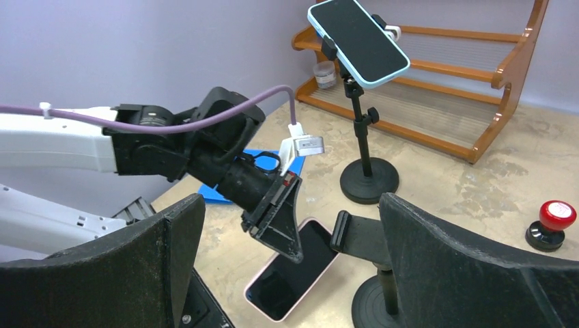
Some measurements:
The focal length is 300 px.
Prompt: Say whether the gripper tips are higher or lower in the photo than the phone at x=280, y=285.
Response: higher

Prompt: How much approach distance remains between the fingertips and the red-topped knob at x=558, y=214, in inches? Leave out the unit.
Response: 4.1

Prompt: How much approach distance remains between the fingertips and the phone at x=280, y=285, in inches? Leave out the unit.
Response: 2.0

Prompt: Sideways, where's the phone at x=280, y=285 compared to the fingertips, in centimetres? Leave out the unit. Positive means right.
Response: -1.9

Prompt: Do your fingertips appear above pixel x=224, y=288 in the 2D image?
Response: yes

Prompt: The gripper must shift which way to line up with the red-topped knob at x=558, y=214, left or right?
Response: right

